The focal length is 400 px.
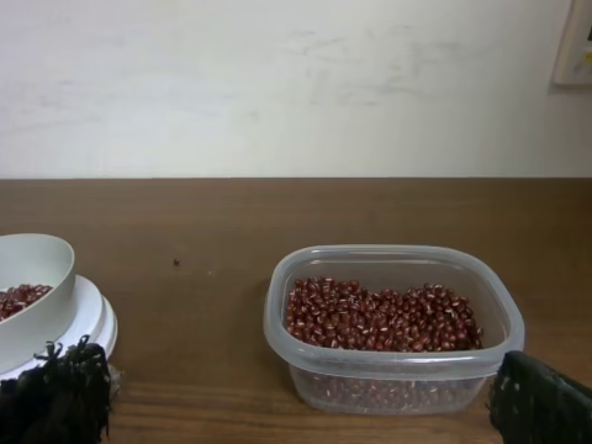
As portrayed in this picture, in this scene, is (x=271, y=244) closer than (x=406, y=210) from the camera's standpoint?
Yes

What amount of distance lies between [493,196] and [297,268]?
0.380m

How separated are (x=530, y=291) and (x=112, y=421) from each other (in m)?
0.372

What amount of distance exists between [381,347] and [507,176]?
465 millimetres

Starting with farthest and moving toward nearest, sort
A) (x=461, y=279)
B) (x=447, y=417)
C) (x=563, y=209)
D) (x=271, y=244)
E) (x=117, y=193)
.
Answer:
(x=117, y=193)
(x=563, y=209)
(x=271, y=244)
(x=461, y=279)
(x=447, y=417)

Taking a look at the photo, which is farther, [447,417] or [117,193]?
[117,193]

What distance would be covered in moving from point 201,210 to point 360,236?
8.52 inches

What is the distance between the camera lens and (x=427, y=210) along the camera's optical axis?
1.720 ft

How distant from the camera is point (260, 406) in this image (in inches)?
11.04

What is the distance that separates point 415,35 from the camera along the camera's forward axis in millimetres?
517

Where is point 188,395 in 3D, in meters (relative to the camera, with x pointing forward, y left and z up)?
(0.291, 0.078, -0.125)

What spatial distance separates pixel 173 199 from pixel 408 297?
38.3cm

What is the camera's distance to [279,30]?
1.721 ft

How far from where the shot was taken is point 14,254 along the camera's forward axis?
32.4 cm

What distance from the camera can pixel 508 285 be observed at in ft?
1.270

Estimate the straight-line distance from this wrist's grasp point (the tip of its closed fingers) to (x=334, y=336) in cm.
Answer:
17.7

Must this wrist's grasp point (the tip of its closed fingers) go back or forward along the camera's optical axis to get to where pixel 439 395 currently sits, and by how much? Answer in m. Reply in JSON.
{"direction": "forward", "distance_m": 0.151}

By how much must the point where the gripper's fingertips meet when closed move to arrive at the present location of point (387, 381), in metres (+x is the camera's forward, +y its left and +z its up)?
(0.140, -0.052, -0.060)

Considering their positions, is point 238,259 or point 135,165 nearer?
point 238,259

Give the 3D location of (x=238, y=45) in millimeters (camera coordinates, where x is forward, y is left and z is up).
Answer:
(537, 77, 238)

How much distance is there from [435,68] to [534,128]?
17.5 cm

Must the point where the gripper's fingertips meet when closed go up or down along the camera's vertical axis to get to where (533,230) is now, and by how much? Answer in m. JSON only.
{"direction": "up", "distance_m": 0.025}

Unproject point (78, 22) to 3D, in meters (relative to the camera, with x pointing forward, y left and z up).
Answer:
(0.535, 0.289, 0.265)

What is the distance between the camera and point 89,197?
0.584 meters

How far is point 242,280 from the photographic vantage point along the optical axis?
405 millimetres

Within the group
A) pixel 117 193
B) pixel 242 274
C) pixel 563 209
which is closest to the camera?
pixel 242 274

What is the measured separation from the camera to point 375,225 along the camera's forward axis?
0.495 m
